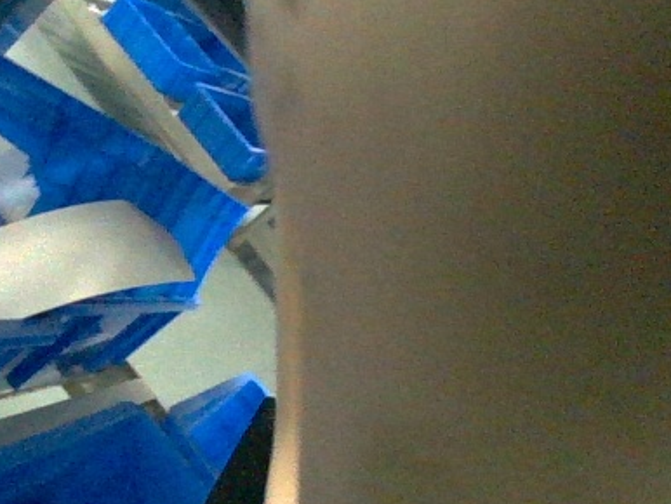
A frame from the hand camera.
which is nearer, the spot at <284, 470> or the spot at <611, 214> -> The spot at <611, 214>.
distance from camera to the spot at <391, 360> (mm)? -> 49 mm.
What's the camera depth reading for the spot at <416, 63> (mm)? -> 44 mm.
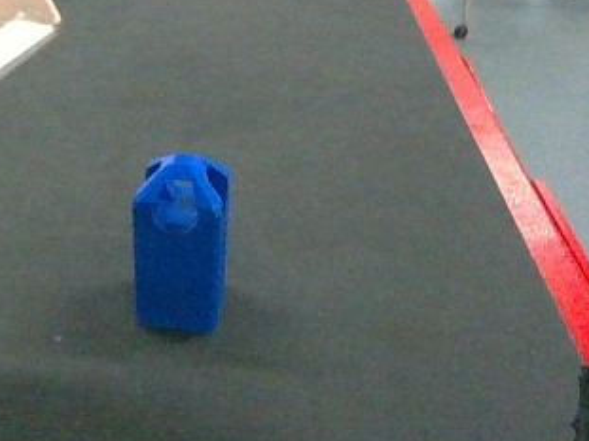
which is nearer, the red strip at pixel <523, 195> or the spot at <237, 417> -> The spot at <237, 417>.
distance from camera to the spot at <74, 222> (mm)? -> 495 mm.
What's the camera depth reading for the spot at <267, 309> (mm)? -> 439 mm.
